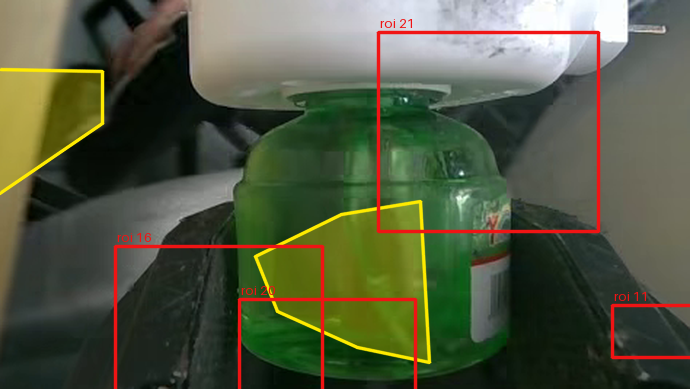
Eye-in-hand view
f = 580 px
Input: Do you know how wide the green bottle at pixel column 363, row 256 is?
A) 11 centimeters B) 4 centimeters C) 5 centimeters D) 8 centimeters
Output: B
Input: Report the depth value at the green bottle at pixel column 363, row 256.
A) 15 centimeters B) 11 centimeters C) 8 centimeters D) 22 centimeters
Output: C
